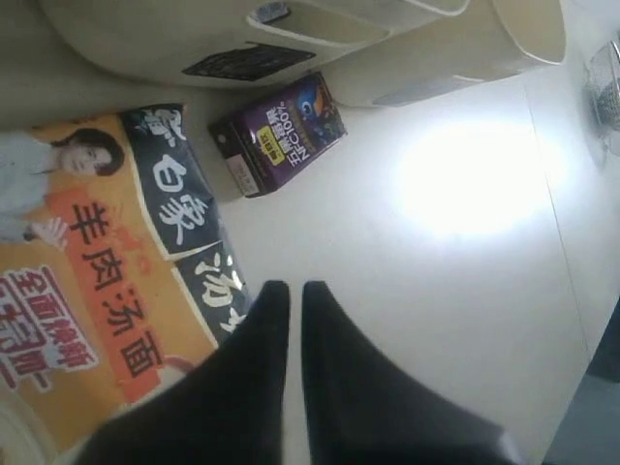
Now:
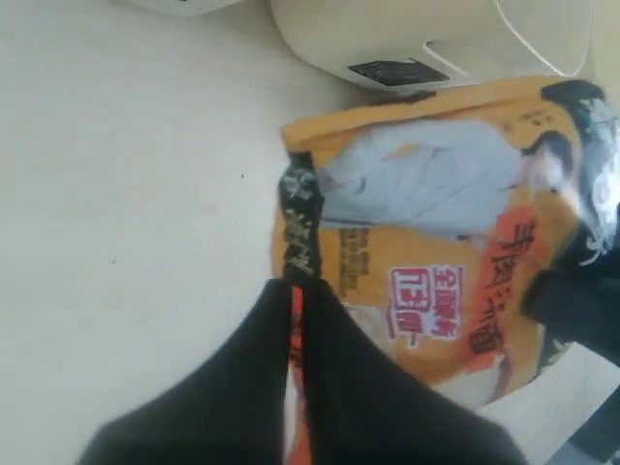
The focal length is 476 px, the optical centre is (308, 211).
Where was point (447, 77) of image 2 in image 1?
[311, 54]
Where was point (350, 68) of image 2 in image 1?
[185, 72]
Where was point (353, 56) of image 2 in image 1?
[174, 56]
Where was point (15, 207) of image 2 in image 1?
out of view
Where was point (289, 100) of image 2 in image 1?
hidden
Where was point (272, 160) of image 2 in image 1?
hidden
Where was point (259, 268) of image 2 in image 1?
hidden
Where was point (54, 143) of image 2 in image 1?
out of view
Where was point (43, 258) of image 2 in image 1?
out of view
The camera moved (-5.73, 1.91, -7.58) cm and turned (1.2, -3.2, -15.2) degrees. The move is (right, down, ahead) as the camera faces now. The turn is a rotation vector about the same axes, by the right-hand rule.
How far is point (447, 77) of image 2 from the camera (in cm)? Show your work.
In image 1: (311, 54)
Lens distortion: small
Without the rotation = (311, 54) rotated by (-1.2, 3.2, 15.2) degrees = (377, 74)
Shift in x = 377 - 447 = -70 px
Pixels from centre = 377 - 308 = 69 px
Depth = (focal length * move right - pixels from centre * move ahead) / shift = (476 * (-5.73) - 69 * (-7.58)) / (-70) = (-2727.48 - (-523.02)) / (-70) = -2204.46 / (-70) = 31.5 cm
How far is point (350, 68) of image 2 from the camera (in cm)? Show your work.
In image 1: (185, 72)
Lens distortion: small
Without the rotation = (185, 72) rotated by (-1.2, 3.2, 15.2) degrees = (252, 61)
Shift in x = 252 - 350 = -98 px
Pixels from centre = 252 - 308 = -56 px
Depth = (focal length * move right - pixels from centre * move ahead) / shift = (476 * (-5.73) - (-56) * (-7.58)) / (-98) = (-2727.48 - 424.48) / (-98) = -3151.96 / (-98) = 32.2 cm
